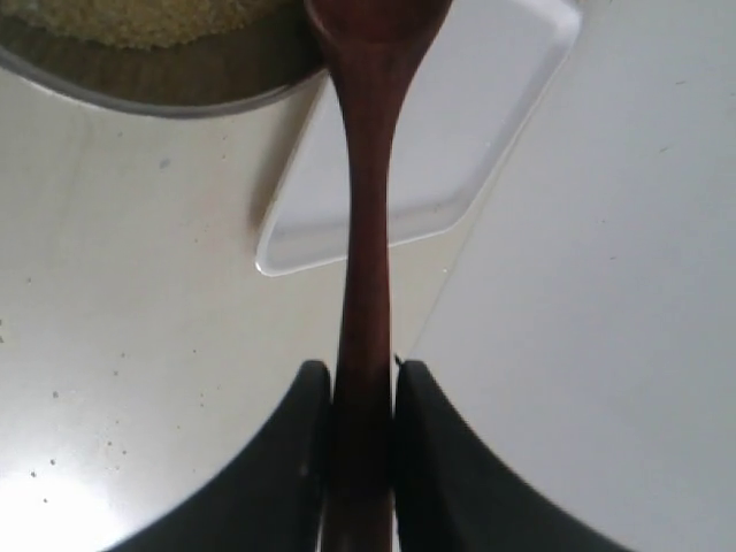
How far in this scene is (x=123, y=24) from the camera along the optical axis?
4.62 inches

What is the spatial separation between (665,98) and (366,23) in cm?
36.9

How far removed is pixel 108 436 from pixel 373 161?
264mm

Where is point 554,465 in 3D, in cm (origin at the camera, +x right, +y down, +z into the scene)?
(20.1, 22.7, 60.9)

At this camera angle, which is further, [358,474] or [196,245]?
[196,245]

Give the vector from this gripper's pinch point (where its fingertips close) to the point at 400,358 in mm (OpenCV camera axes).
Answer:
(43, 98, 574)

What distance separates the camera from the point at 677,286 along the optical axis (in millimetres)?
457

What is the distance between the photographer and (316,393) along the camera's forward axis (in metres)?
0.099

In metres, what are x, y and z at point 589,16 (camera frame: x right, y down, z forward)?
(0.170, -0.179, 0.436)

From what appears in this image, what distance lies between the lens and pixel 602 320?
51.5cm

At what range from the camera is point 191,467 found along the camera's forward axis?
420mm

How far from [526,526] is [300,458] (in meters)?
0.031

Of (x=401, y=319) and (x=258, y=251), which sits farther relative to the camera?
(x=401, y=319)

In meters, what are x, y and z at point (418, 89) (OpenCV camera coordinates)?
(0.029, -0.092, 0.320)

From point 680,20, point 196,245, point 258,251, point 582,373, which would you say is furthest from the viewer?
point 582,373

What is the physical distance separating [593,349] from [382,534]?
48.3 centimetres

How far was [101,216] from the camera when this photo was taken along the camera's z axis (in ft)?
0.689

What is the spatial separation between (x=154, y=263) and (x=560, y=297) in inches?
15.83

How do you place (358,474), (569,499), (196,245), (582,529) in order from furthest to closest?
(569,499)
(196,245)
(358,474)
(582,529)

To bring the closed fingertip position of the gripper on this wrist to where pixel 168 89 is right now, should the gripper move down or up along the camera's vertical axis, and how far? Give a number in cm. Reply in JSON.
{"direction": "up", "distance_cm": 6.6}

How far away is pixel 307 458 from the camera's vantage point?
8.0cm

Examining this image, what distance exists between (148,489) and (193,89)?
34.8cm

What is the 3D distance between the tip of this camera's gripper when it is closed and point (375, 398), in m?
0.019

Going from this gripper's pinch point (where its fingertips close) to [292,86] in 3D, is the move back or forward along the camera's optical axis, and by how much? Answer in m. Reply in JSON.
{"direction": "forward", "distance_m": 0.019}

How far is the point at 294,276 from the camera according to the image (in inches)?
13.88

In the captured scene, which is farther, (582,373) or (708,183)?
(582,373)

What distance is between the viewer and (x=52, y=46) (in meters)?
0.102
